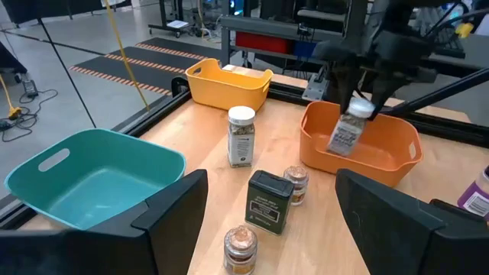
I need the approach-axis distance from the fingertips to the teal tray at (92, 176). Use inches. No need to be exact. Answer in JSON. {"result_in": 11}
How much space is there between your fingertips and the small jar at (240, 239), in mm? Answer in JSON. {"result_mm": 199}
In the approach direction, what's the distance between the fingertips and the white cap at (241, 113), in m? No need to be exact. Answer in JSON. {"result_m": 0.31}
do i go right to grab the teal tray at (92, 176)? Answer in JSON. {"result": false}
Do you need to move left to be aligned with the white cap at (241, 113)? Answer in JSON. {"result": true}
